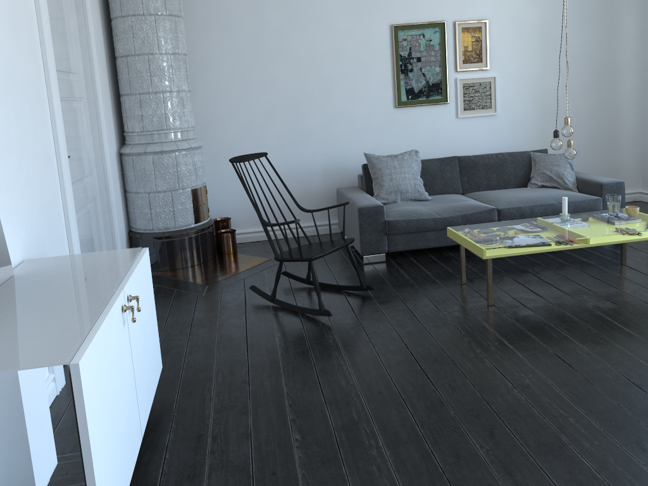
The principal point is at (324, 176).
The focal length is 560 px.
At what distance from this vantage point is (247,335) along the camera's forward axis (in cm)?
340

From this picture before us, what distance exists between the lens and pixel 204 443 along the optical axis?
2.31 meters

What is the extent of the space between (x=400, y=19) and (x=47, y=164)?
12.0 ft

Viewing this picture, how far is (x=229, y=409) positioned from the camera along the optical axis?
8.38ft

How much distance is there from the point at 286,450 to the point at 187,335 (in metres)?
1.37

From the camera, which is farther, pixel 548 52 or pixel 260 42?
pixel 548 52

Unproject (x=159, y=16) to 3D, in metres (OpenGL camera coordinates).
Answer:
(-1.35, 1.32, -4.57)

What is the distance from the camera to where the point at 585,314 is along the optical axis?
3.31 metres

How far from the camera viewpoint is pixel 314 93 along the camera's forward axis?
215 inches

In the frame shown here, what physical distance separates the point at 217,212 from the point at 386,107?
1.97 metres

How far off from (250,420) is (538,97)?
4.64m

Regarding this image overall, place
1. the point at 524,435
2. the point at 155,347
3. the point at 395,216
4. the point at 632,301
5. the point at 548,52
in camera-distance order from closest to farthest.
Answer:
the point at 524,435, the point at 155,347, the point at 632,301, the point at 395,216, the point at 548,52

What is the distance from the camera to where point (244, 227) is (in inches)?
217

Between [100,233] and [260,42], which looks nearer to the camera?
[100,233]

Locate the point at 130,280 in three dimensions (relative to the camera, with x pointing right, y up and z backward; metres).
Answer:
(-0.77, -0.41, -2.21)

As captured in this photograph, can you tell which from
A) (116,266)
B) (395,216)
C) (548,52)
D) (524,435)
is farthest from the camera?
(116,266)

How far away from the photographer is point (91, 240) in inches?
154

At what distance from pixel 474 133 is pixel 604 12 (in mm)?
1861

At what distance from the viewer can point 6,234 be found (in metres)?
2.42

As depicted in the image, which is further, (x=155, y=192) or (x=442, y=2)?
(x=442, y=2)

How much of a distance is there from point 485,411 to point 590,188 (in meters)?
3.18

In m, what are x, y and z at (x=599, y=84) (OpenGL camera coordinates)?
(2.92, 0.98, -5.91)

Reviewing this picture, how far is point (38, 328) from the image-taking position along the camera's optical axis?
8151mm
